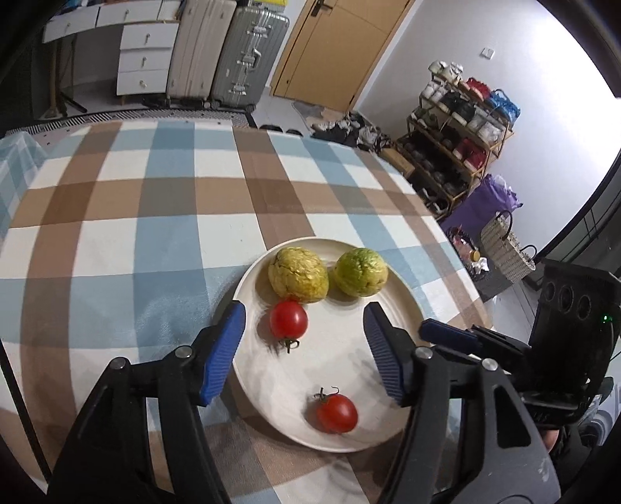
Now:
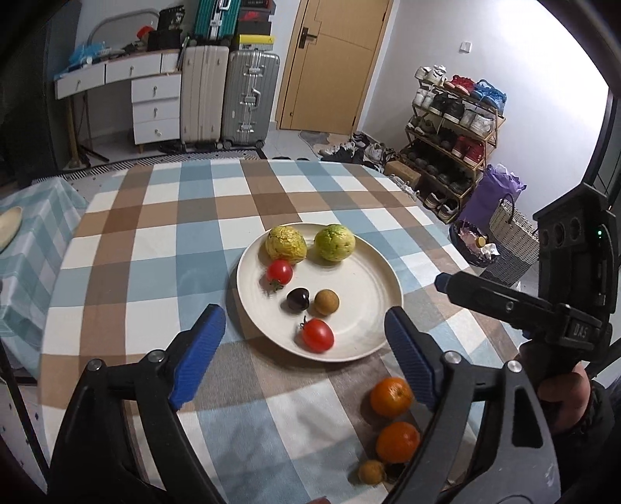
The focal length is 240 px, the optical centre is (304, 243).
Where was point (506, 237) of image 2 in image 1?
[497, 252]
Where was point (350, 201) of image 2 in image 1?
[365, 202]
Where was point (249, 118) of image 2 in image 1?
[244, 79]
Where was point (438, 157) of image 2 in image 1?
[436, 154]
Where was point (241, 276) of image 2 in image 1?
hidden
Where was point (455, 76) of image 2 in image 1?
[471, 79]
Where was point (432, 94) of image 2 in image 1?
[443, 90]
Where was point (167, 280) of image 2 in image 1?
[122, 317]
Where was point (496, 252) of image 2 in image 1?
[486, 267]
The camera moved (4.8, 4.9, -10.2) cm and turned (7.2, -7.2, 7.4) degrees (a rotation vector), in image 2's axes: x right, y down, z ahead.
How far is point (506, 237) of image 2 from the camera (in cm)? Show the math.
Match in image 1: (497, 252)
Lens distortion: too large to triangulate
Depth by eye ≈ 81.1 cm
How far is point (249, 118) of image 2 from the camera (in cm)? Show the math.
Match in image 1: (244, 79)
Lens distortion: too large to triangulate
Depth by eye ≈ 149.7 cm
